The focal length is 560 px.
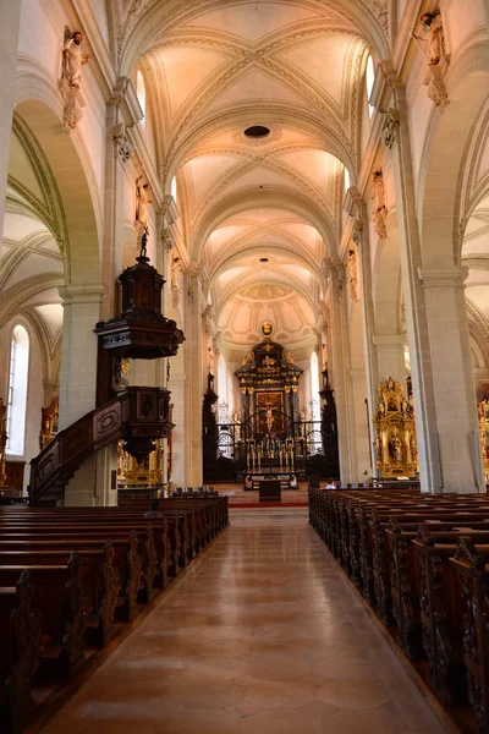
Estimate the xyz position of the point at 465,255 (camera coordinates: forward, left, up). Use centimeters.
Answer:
(1812, -711, 361)

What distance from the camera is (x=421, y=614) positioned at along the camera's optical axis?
3.00m

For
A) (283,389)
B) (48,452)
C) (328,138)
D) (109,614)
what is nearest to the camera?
(109,614)

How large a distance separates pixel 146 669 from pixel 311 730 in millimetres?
1127

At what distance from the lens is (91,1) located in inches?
383

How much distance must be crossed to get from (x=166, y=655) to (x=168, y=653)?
0.08ft

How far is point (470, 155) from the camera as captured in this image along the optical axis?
10086 mm

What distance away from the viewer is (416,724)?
2.40 m

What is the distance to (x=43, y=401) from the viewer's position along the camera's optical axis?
71.2ft

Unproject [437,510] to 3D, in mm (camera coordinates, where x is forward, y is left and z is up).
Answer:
(4746, -1626, -1213)

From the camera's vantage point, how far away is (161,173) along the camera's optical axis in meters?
15.4

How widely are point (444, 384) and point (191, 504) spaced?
15.1 ft

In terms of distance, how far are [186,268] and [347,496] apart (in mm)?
13475

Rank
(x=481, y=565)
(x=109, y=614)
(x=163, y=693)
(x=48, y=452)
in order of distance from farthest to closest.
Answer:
(x=48, y=452), (x=109, y=614), (x=163, y=693), (x=481, y=565)

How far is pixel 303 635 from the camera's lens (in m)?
3.73

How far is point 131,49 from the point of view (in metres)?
11.3

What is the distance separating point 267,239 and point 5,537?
2184cm

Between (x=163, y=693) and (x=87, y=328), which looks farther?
(x=87, y=328)

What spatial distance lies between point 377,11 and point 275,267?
58.6 feet

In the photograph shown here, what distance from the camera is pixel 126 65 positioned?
36.6 ft

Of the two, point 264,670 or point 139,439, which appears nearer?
point 264,670

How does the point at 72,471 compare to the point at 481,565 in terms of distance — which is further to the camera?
the point at 72,471

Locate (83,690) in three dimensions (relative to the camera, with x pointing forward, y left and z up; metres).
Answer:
(2.80, 0.80, -1.61)
